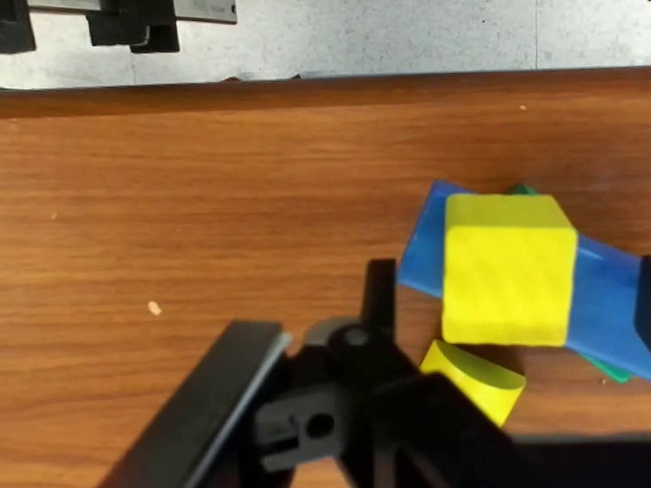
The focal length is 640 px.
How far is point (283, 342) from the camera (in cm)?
11.8
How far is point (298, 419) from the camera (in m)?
0.114
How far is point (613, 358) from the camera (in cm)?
17.4
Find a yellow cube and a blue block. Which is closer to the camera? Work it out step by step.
Yellow cube: pixel (509, 230), depth ≈ 15.2 cm
Blue block: pixel (606, 339), depth ≈ 17.3 cm
Compare the depths: 15.2 < 17.3
Closer: yellow cube
